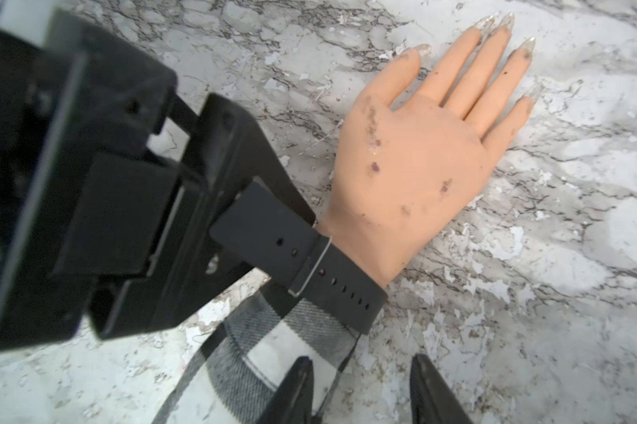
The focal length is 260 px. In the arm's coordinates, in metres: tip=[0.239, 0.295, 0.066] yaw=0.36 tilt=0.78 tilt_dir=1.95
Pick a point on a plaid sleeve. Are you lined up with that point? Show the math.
Plaid sleeve: pixel (276, 328)
Where the gripper would land if lowered vertically: (357, 351)
Gap right in the picture ~ -0.032 m
Gap up in the picture ~ 0.014 m
Picture right, in the arm's axes = (cos(yaw), sin(yaw)) = (cos(0.36), sin(0.36)) = (0.936, 0.352)
Picture up, in the arm's axes = (-sin(yaw), cos(yaw)) = (-0.352, 0.936)
Move = gap right * picture right + gap up * picture up = -0.032 * (0.936, 0.352) + 0.014 * (-0.352, 0.936) = (-0.035, 0.002) m
New position = tip + move = (0.239, 0.295) + (-0.035, 0.002) = (0.204, 0.297) m
Distance to move = sqrt((-0.035)**2 + 0.002**2) = 0.035 m
Lined up (within 0.02 m)? 0.035 >= 0.02, so no
